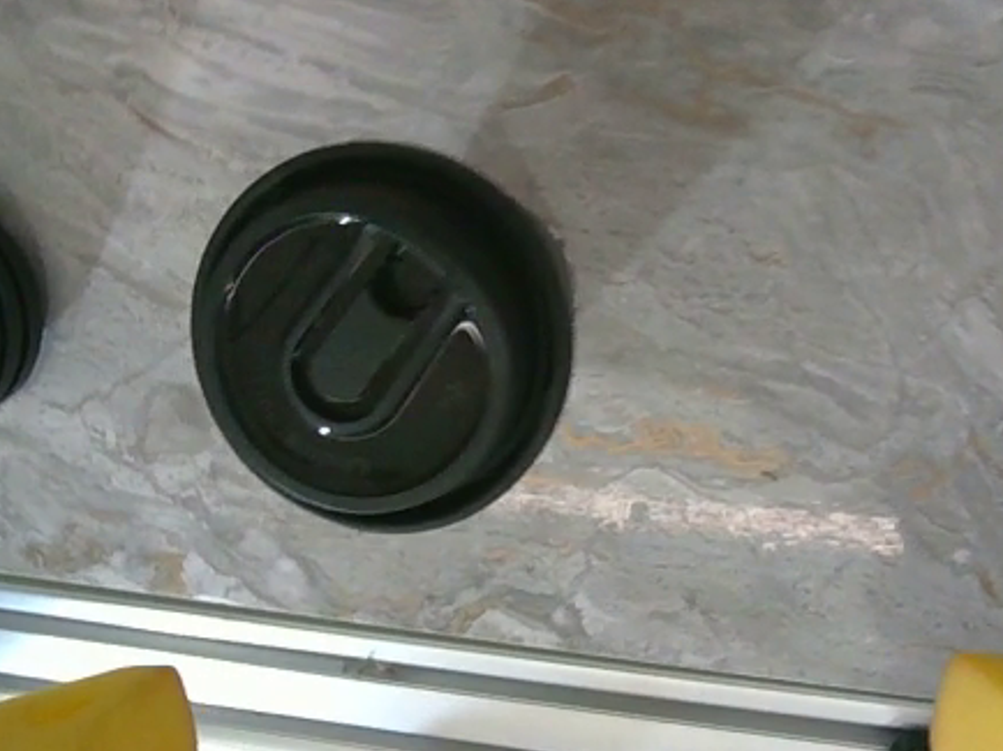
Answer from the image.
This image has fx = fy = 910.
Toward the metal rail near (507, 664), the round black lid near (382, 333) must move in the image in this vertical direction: down.
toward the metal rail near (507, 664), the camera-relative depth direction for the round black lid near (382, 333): farther
